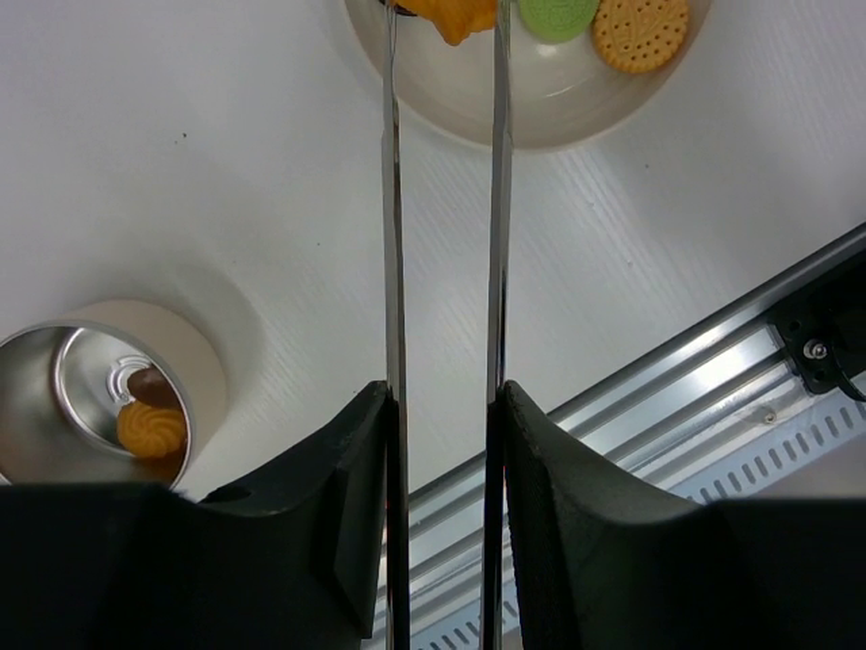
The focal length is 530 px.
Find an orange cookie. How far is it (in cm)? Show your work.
Pixel: (639, 34)
Opposite edges: (594, 36), (685, 36)
Apparent span = 685 - 594 = 91 px
Real span ≈ 4.6 cm
Distance from the camera = focal length · real span / apparent span = 530 · 4.6 / 91 = 26.8 cm
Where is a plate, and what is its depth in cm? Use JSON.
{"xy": [570, 95], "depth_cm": 29.6}
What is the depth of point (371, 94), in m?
0.298
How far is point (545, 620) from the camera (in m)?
0.080
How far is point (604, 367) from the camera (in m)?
0.347
